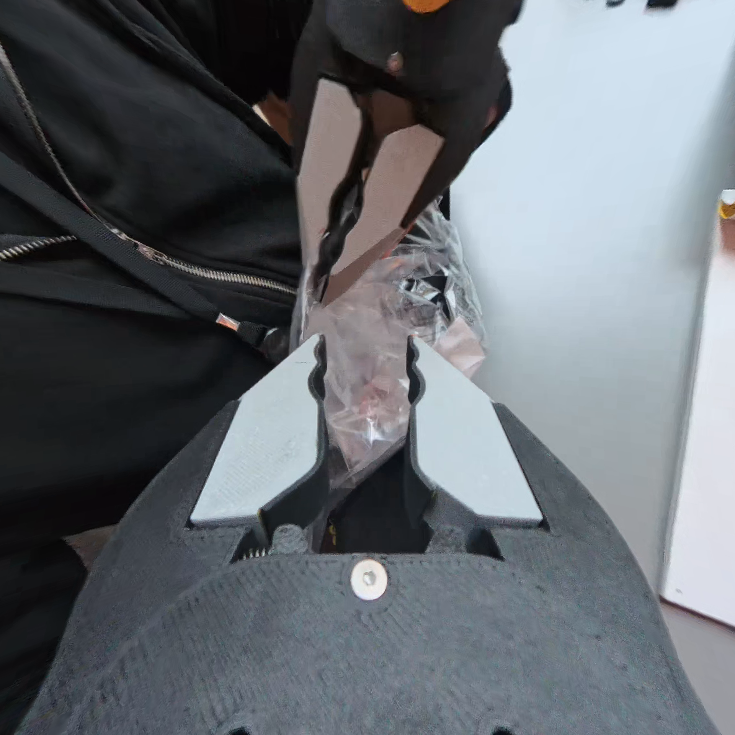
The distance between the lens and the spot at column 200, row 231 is 22.7 cm.
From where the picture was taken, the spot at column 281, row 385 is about 10.0 cm away.
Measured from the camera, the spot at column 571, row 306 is 23.6 cm away.
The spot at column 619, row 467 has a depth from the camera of 20.1 cm.
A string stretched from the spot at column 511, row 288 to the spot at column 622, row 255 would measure 7.9 cm.
